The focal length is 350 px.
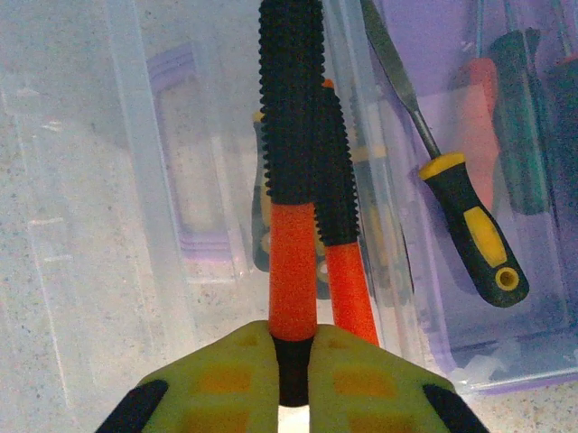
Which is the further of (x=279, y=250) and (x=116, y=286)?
(x=116, y=286)

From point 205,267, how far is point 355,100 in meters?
0.135

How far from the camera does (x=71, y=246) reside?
0.217 meters

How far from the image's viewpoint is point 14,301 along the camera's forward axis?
218 mm

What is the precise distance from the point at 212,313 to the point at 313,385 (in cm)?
16.5

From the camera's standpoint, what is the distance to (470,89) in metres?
0.204

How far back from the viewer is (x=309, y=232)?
7.6 cm

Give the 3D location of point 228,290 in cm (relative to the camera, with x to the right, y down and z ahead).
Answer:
(-3.7, 4.6, 21.6)

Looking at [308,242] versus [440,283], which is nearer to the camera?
[308,242]

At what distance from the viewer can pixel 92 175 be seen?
216mm

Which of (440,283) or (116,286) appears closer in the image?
(440,283)

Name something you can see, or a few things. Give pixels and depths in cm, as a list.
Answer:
- slim orange-and-black screwdriver (291, 180): 7.2 cm

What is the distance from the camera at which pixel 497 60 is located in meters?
0.199

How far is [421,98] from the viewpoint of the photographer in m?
0.208

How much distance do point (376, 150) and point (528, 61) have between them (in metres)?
0.134

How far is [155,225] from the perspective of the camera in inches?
8.50

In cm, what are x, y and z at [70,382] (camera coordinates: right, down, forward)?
(-13.7, 10.5, 21.9)

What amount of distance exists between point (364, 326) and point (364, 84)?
0.091m
